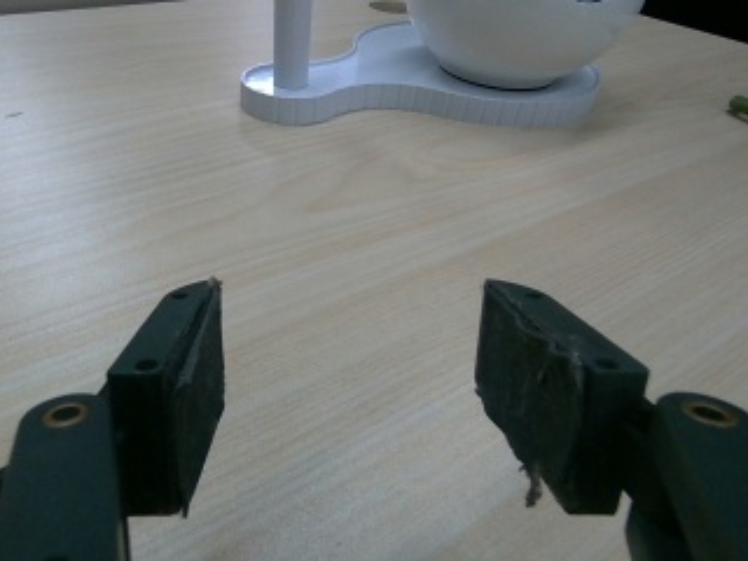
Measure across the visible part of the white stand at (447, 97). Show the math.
Physical size ≈ 17.5 cm
Edges: (275, 58), (560, 123)
Size in pixels = √((560 - 275)² + (123 - 58)²) = 292 px
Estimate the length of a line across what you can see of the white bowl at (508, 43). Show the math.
Physical size ≈ 10.2 cm
Edges: (424, 44), (611, 44)
Size in pixels = 611 - 424 = 187 px
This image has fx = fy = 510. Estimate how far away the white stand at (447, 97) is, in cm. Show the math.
Depth = focal length · physical size / size in pixels = 510 · 17.5 / 292 = 30.6 cm
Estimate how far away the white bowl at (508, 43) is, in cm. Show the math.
Depth = focal length · physical size / size in pixels = 510 · 10.2 / 187 = 27.8 cm
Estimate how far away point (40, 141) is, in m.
0.249
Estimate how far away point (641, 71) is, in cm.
40.1
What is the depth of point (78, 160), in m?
0.238
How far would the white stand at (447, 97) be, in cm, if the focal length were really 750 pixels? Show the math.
Depth = focal length · physical size / size in pixels = 750 · 17.5 / 292 = 44.9 cm
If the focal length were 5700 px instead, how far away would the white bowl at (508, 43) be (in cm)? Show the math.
Depth = focal length · physical size / size in pixels = 5700 · 10.2 / 187 = 310.9 cm
